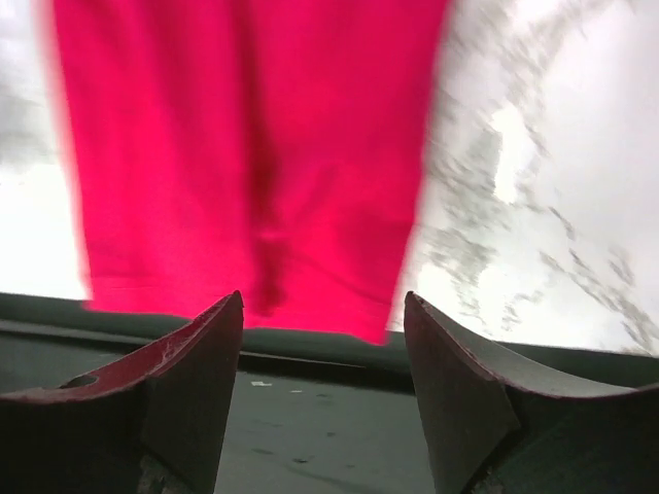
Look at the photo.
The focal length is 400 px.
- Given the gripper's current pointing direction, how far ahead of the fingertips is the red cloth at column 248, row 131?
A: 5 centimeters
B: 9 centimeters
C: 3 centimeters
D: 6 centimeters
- B: 9 centimeters
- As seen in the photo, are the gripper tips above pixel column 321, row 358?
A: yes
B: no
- A: yes
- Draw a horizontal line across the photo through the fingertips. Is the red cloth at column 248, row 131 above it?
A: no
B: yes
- B: yes
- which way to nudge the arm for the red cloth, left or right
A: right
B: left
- B: left
